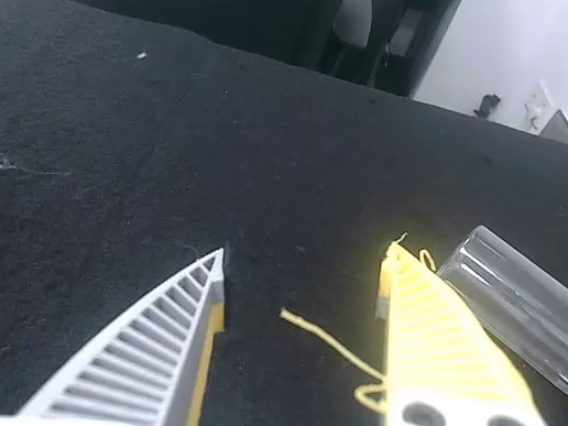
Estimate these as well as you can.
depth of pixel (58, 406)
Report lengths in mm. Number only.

75

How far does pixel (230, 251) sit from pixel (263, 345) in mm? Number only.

55

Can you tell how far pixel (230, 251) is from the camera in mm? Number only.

265

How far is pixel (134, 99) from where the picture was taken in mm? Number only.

332

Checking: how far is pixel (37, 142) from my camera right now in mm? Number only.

283

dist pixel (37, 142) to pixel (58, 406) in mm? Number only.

242

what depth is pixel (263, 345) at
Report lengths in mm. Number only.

233

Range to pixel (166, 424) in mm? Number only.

76

